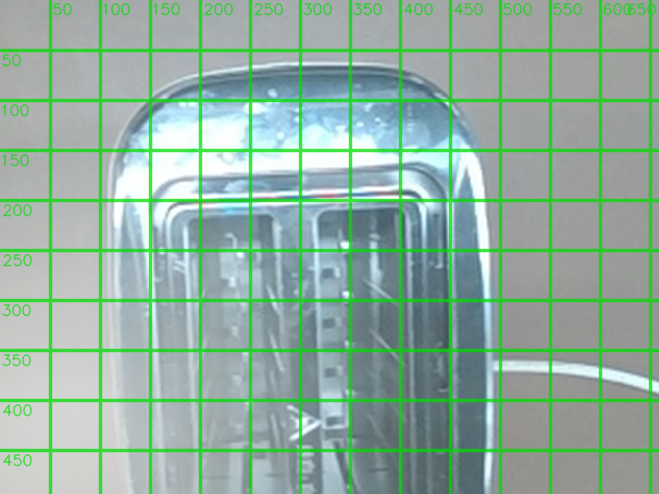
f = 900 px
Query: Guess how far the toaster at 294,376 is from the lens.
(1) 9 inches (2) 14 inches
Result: 2
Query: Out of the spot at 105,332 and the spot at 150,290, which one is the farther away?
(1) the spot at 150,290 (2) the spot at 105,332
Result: 2
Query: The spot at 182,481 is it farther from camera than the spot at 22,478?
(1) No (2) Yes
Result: 1
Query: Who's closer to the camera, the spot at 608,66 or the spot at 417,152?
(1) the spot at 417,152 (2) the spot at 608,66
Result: 1
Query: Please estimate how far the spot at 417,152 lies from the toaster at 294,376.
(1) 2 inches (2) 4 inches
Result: 2
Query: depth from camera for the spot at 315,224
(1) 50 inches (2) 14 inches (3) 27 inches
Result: 2
